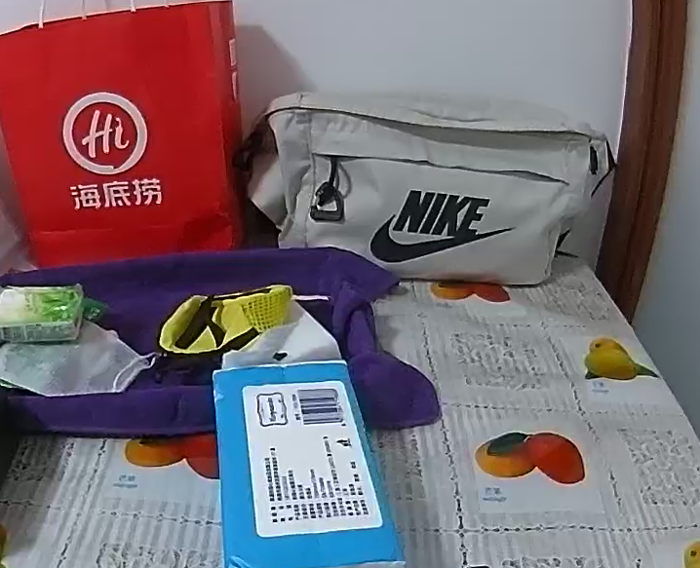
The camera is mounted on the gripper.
Input: Please report the distance between the lens and the point at [162, 246].
Output: 59.7 cm, roughly.
Input: Which is closer to where the photo was taken from, the point at [228, 164] or the point at [618, 424]?
Output: The closer one is the point at [618, 424].
Input: Give a pixel on a grey Nike bag, and its distance along the optical axis in centimetres. Write "n/a" for anything that's not in the picture.
Output: [435, 189], 57.3 cm
